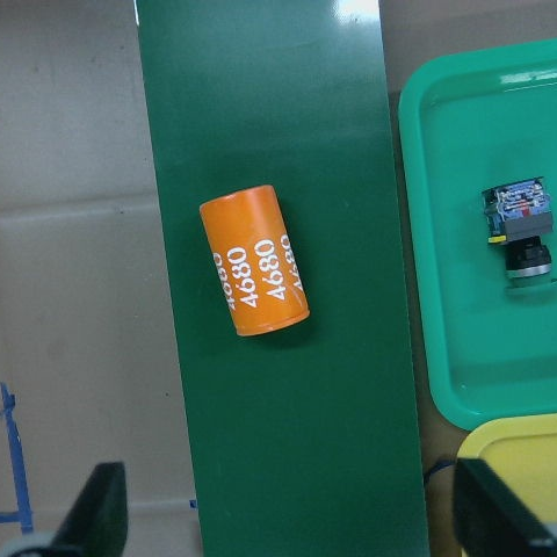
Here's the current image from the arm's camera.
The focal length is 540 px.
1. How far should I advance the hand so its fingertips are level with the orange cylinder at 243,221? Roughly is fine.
15 cm
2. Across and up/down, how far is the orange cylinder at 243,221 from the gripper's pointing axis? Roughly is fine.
left: 2 cm, up: 8 cm
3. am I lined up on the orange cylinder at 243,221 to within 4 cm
nope
